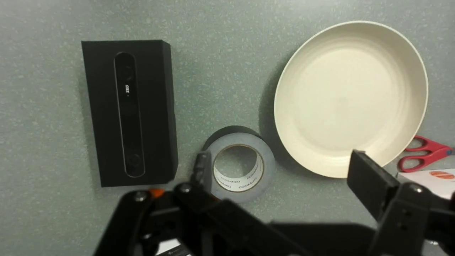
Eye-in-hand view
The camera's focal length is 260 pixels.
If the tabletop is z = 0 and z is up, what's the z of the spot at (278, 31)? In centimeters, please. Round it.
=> 0
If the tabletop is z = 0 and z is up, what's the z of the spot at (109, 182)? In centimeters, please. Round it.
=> 8
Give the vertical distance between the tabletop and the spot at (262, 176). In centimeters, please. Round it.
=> 5
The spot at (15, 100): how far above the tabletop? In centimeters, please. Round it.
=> 0
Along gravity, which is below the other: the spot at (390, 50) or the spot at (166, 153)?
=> spot at (390, 50)
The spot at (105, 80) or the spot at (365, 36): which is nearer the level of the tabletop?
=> spot at (365, 36)
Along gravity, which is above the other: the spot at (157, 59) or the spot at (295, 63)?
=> spot at (157, 59)
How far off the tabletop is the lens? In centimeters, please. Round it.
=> 44
